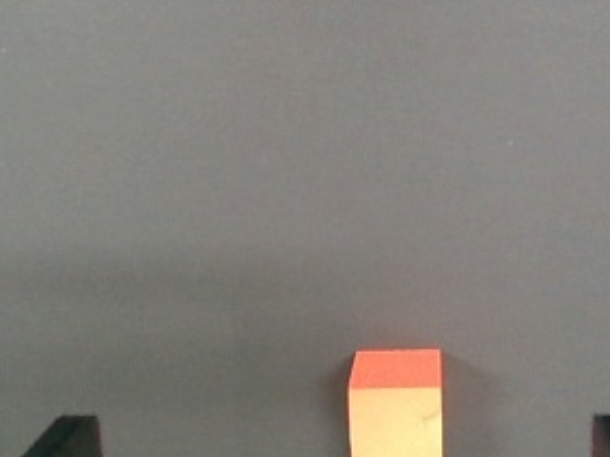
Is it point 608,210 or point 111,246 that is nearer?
point 608,210

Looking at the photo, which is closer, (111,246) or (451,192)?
(451,192)

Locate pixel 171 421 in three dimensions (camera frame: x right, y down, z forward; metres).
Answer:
(-0.097, 0.141, 0.642)

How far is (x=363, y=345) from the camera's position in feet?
1.981

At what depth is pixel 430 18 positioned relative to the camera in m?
0.536

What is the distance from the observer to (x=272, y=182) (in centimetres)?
58.2

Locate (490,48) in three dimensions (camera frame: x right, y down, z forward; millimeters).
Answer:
(122, -119, 536)

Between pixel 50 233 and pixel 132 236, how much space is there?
60 mm

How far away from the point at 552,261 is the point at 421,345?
0.362ft

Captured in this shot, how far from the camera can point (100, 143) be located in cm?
59.3

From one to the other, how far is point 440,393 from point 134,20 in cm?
33.7

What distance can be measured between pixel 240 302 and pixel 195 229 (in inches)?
2.42

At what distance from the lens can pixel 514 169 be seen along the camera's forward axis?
55.4 centimetres

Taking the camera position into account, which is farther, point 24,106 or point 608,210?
point 24,106

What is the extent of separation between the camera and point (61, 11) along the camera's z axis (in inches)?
22.53

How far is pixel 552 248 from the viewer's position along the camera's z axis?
0.565 meters

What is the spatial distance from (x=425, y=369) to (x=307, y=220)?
0.130 m

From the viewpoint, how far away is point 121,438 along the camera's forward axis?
651mm

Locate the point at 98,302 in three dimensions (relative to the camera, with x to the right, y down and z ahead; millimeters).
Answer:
(-148, 52, 625)

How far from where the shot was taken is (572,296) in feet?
1.876

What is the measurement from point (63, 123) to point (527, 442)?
1.310 feet
